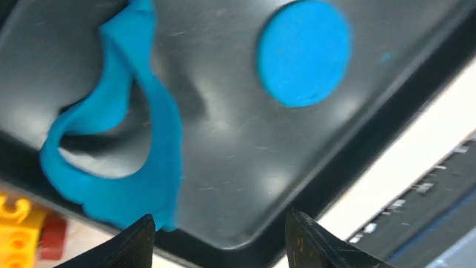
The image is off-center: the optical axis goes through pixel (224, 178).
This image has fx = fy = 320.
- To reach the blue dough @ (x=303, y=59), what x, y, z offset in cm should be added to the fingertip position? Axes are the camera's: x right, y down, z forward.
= [5.0, -9.4, 5.3]
